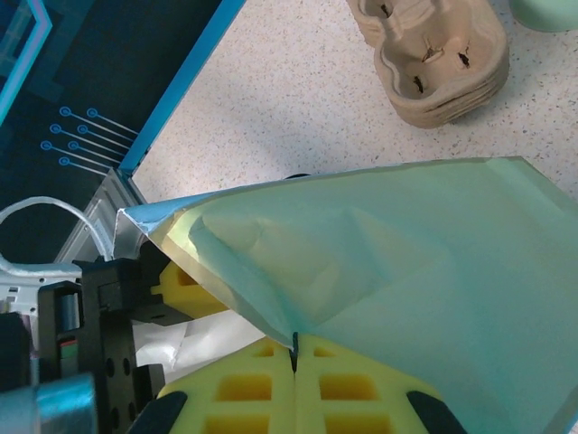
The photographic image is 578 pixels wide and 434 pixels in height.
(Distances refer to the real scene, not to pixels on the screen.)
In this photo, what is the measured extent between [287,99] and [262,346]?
18.86 inches

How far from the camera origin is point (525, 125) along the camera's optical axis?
34.3cm

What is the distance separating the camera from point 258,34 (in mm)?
576

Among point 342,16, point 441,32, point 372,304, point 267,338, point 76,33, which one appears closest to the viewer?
point 267,338

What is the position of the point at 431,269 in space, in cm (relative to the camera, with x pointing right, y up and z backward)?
(5.4, -1.9, -13.6)

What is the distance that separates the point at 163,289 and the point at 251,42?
54.9cm

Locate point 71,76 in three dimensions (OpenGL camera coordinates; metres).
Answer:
(-0.370, 0.244, -0.592)

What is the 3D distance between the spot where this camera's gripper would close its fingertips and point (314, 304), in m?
0.018

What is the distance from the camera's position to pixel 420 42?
0.351m

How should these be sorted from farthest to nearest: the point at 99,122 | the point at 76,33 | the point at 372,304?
1. the point at 99,122
2. the point at 76,33
3. the point at 372,304

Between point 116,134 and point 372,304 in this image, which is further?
point 116,134

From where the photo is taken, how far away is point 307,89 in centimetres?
49.7

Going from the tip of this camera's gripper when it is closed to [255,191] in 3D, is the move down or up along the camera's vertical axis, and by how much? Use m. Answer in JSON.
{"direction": "up", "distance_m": 0.044}

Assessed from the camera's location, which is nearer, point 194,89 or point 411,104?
point 411,104

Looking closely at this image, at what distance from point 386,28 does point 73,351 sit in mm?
374

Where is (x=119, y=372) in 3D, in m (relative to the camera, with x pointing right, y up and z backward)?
(-0.063, -0.056, -0.129)

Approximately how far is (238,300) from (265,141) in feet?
1.486

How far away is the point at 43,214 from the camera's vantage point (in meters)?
0.711

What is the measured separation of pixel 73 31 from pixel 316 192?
629 millimetres

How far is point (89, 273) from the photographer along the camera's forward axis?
0.131 meters

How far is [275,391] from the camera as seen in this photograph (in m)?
0.064

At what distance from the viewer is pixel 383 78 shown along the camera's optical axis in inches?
13.39

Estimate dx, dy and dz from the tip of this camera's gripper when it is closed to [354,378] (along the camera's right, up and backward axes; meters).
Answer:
(0.011, 0.003, 0.023)

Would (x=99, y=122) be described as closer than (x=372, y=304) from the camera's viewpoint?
No

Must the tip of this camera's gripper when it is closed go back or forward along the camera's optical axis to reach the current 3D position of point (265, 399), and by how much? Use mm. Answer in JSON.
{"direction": "back", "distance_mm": 23}

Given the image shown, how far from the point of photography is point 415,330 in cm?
12.2

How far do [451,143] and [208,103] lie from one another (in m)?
0.408
